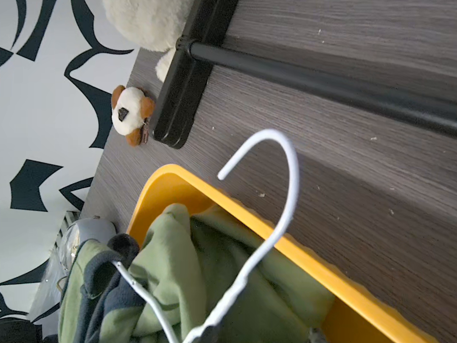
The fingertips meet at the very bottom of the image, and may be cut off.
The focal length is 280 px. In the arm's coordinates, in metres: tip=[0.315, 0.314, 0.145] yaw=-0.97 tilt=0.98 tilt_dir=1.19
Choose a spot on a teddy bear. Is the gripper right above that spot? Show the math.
Teddy bear: pixel (131, 105)
Spot straight below the gripper: (393, 306)
Offset right in the image ≈ -0.349 m
Offset up in the image ≈ 0.246 m
Image right, in the arm's axes = (cos(yaw), sin(yaw)) = (cos(-0.97), sin(-0.97)) = (0.565, -0.825)
Image up, in the arm's axes = (-sin(yaw), cos(yaw)) = (0.825, 0.565)
Move = offset right * image right + offset up * image up = -0.349 * (0.565, -0.825) + 0.246 * (0.825, 0.565) = (0.006, 0.427) m
Target = tip + move = (0.315, 0.314) + (0.006, 0.427) = (0.321, 0.741) m
Length of the move = sqrt(0.006^2 + 0.427^2) = 0.427 m
Lined up (within 0.02 m)? 0.427 >= 0.02, so no
